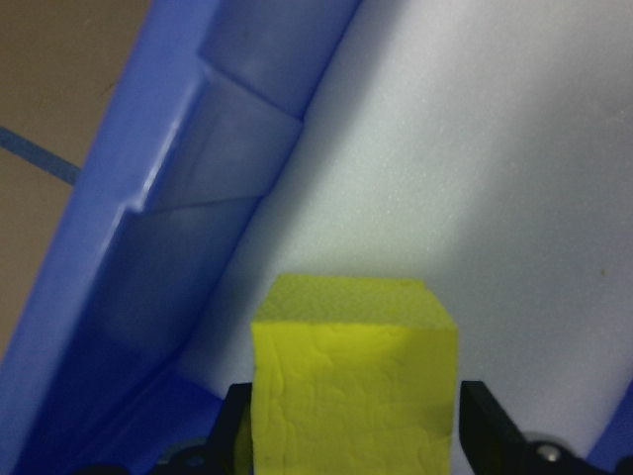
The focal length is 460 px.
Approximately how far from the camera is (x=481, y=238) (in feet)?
0.598

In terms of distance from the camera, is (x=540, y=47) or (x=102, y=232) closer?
(x=102, y=232)

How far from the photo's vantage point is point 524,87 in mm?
173

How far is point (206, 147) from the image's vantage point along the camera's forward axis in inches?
3.83

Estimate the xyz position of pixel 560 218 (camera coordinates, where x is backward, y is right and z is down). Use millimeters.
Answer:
(-179, 94, -8)

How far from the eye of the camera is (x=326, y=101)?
0.180m

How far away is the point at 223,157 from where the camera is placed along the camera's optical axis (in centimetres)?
11.1

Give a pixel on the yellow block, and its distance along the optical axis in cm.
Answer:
(353, 387), 12.8 cm

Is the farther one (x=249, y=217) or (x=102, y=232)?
(x=249, y=217)

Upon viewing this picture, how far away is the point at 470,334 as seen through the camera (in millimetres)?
188

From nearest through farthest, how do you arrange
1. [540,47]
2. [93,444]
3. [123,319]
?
[123,319], [93,444], [540,47]

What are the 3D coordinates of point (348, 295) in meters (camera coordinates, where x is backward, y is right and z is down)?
(-0.160, 0.010, 0.020)

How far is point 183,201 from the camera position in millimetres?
101

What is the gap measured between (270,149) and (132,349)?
0.074m

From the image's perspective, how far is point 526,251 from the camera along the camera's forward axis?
0.595 feet

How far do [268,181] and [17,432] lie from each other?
108 millimetres

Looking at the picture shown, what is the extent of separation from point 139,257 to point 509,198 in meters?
0.140

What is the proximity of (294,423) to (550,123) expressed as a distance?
142 millimetres
